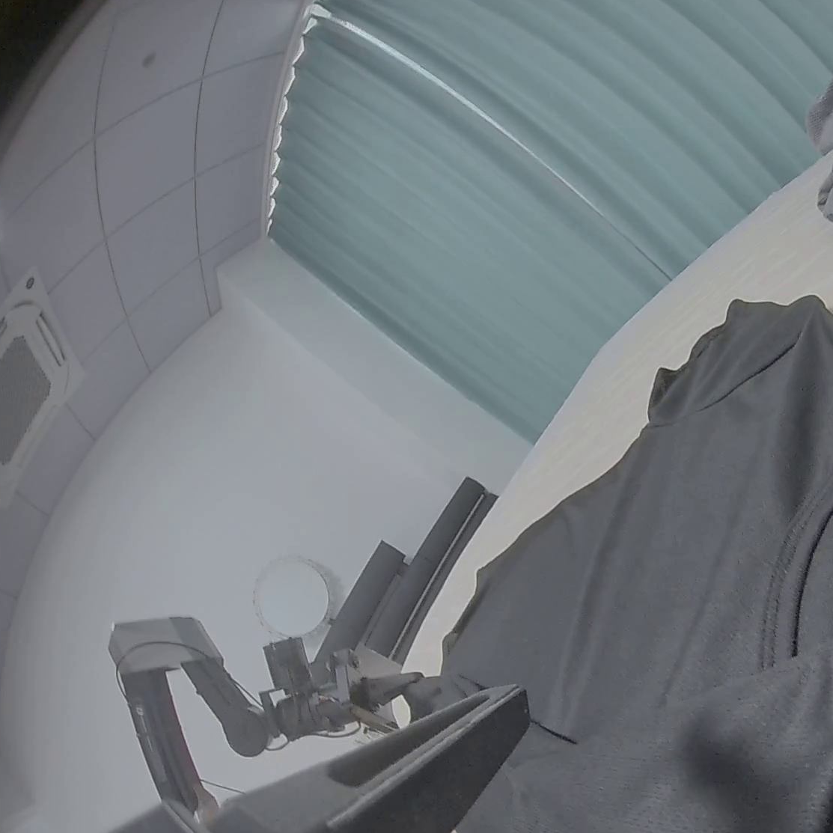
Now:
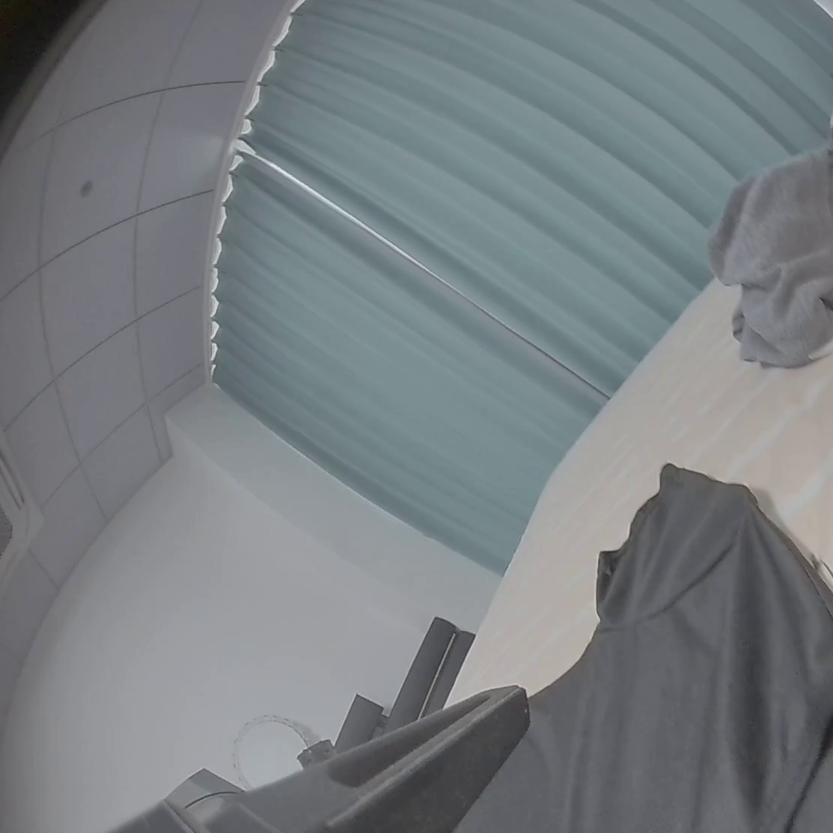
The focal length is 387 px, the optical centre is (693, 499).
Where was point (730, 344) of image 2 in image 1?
[815, 214]
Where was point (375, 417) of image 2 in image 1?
[433, 275]
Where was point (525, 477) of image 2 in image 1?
[575, 350]
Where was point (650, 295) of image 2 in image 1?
[732, 185]
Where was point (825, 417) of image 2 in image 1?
out of view
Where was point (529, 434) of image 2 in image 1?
[586, 307]
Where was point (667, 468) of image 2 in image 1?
[735, 303]
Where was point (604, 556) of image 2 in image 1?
[662, 373]
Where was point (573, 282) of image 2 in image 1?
[655, 159]
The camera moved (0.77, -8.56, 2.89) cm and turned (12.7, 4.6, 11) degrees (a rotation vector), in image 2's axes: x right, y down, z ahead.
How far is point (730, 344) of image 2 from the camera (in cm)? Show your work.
Match in image 1: (815, 214)
Lens distortion: too large to triangulate
Depth by eye ≈ 48.9 cm
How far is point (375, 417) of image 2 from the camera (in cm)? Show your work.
Match in image 1: (433, 275)
Lens distortion: too large to triangulate
Depth by eye ≈ 166.9 cm
